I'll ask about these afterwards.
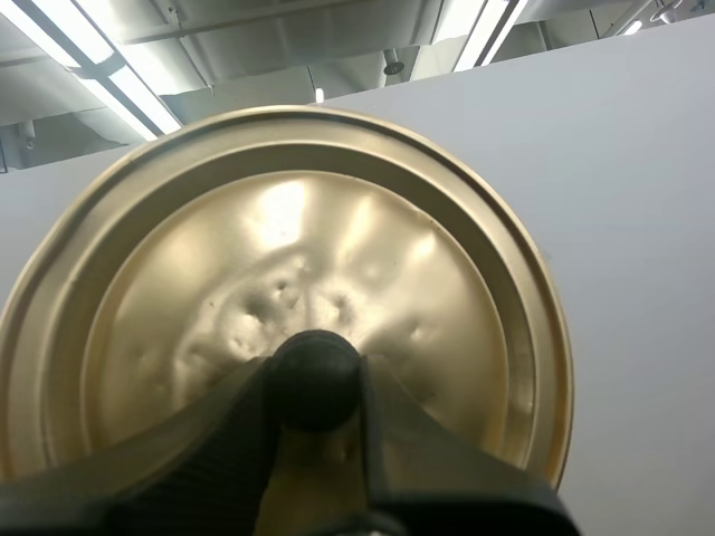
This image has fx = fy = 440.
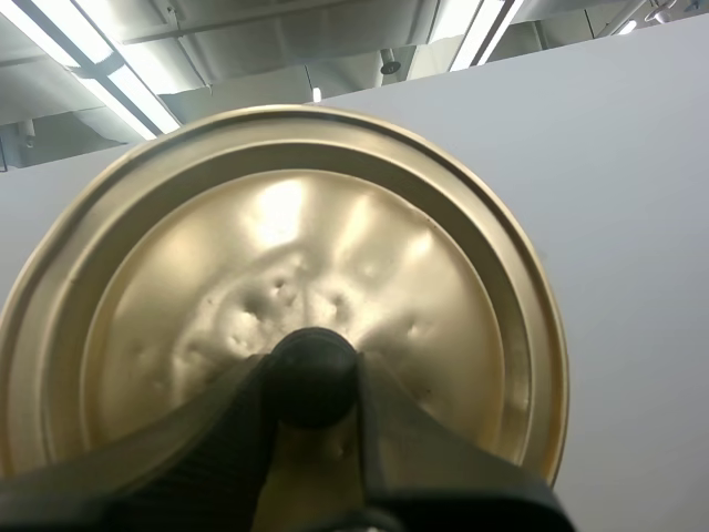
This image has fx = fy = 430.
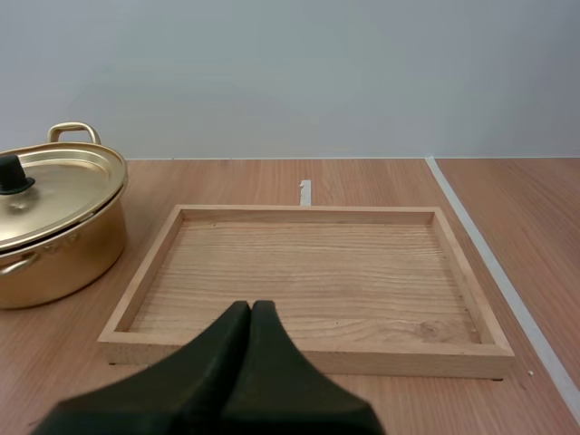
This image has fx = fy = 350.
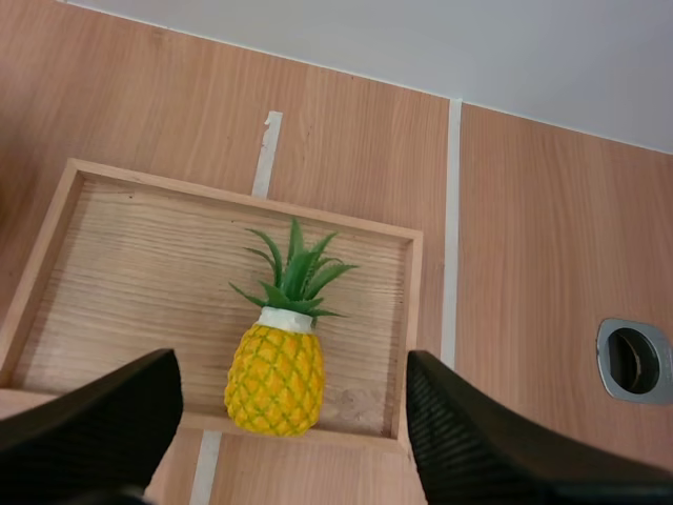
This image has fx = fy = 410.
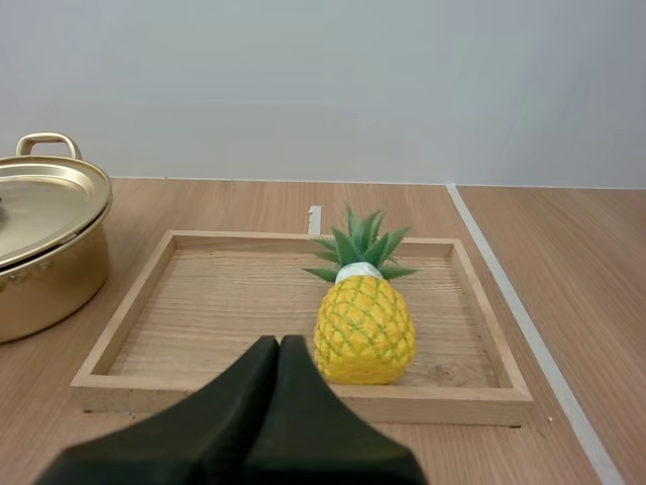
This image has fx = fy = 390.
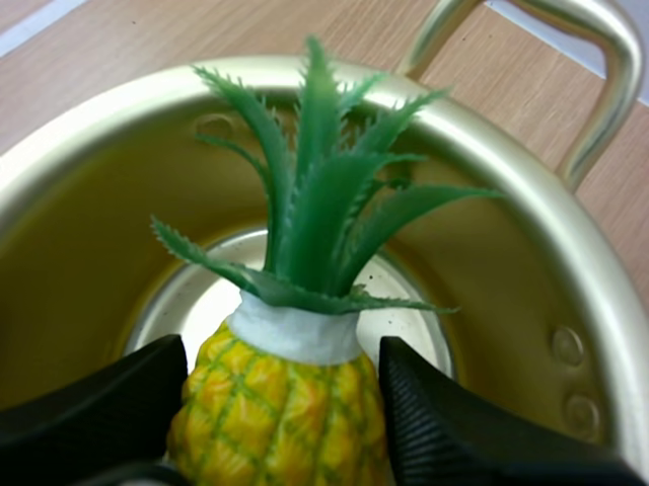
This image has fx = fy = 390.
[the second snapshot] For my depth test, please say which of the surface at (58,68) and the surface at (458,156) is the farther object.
The surface at (58,68).
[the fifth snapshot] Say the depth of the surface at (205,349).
Around 26.1 cm.
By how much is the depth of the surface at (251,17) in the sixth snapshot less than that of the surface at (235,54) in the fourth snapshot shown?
16.4 cm.
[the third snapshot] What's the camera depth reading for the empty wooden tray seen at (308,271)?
Around 29.3 cm.
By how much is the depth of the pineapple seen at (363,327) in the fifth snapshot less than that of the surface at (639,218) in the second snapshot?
20.4 cm.
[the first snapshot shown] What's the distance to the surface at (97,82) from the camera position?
Around 208.5 cm.
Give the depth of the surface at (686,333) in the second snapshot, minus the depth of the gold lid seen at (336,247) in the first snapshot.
25.8 cm.
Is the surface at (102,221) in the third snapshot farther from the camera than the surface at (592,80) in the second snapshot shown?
No.
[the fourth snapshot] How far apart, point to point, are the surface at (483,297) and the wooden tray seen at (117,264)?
Around 28.1 cm.
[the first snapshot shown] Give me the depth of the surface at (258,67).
Around 259.4 cm.
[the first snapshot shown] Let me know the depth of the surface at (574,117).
Around 41.1 cm.
